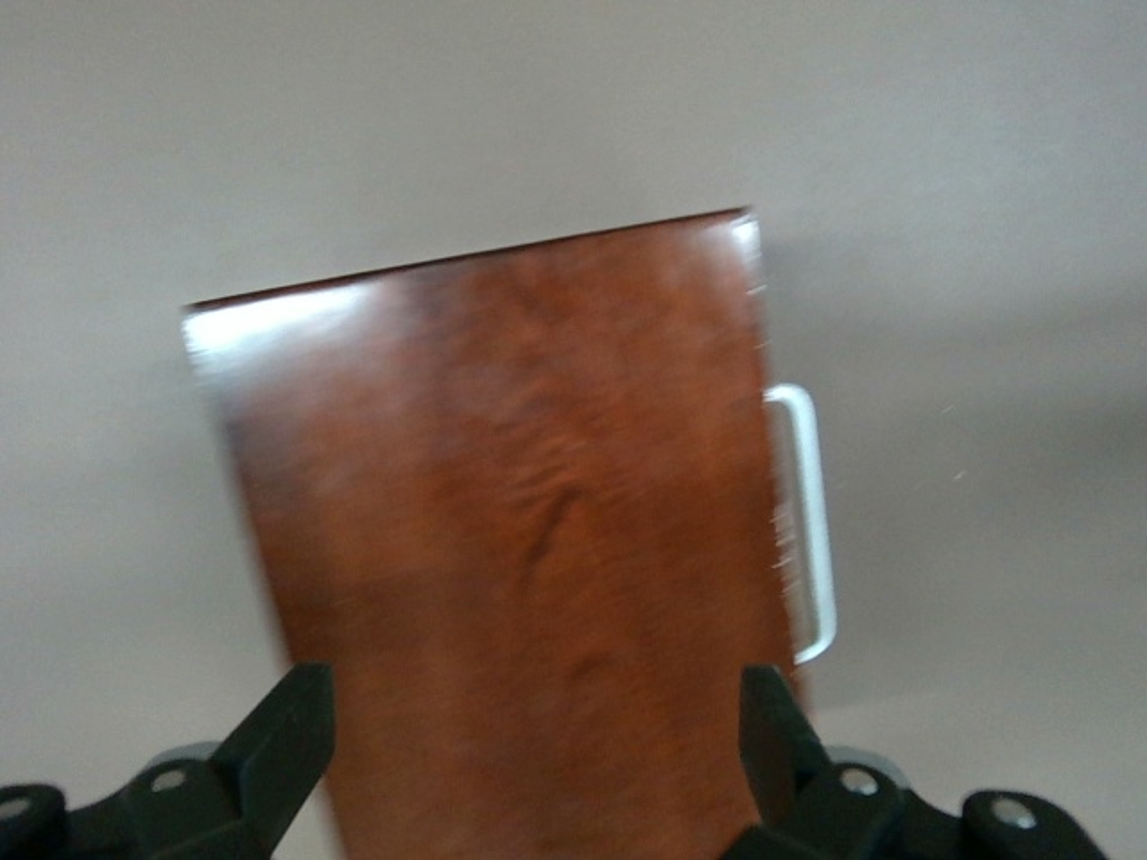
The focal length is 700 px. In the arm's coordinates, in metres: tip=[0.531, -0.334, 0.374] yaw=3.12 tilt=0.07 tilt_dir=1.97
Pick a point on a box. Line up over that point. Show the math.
Box: pixel (518, 536)
Going straight down, the gripper lands at: (547, 513)
Gap right in the picture ≈ -0.014 m
Gap up in the picture ≈ -0.011 m
Picture right, in the arm's axes = (cos(yaw), sin(yaw)) = (cos(3.12), sin(3.12)) = (-1.000, 0.022)
Picture up, in the arm's axes = (-sin(yaw), cos(yaw)) = (-0.022, -1.000)
Move = gap right × picture right + gap up × picture up = -0.014 × (-1.000, 0.022) + (-0.011) × (-0.022, -1.000) = (0.014, 0.011) m
Target = tip + move = (0.531, -0.334) + (0.014, 0.011) = (0.545, -0.323) m
Length of the move = √(0.014² + 0.011²) = 0.018 m
Lined up before the move (within 0.02 m)? 0.018 < 0.02, so yes
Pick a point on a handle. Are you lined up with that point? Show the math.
Handle: pixel (809, 522)
Going straight down, the gripper lands at: (547, 513)
Gap right in the picture ≈ 0.207 m
Gap up in the picture ≈ -0.070 m
Picture right, in the arm's axes = (cos(yaw), sin(yaw)) = (cos(3.12), sin(3.12)) = (-1.000, 0.022)
Picture up, in the arm's axes = (-sin(yaw), cos(yaw)) = (-0.022, -1.000)
Move = gap right × picture right + gap up × picture up = 0.207 × (-1.000, 0.022) + (-0.070) × (-0.022, -1.000) = (-0.205, 0.075) m
Target = tip + move = (0.531, -0.334) + (-0.205, 0.075) = (0.326, -0.259) m
Length of the move = √((-0.205)² + 0.075²) = 0.218 m
Lined up (within 0.02 m)? 0.218 ≥ 0.02, so no
